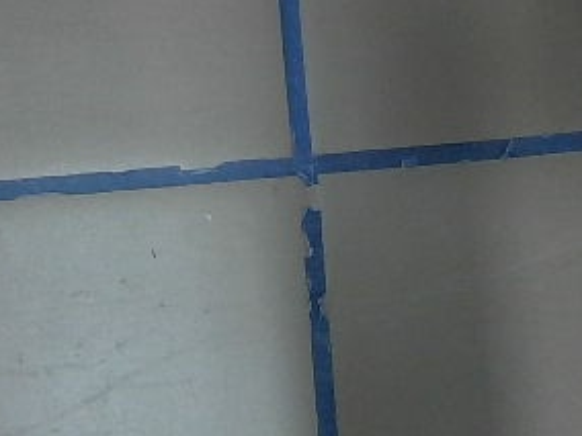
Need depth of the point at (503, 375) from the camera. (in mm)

Looks like 491 millimetres.

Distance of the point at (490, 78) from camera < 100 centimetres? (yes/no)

yes

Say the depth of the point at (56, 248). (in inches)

It's roughly 18.8 inches from the lens.

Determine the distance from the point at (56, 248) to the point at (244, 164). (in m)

That's roughly 0.103 metres.

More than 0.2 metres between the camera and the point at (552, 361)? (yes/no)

yes

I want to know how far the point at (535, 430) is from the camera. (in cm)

Roughly 49.5 centimetres from the viewpoint.

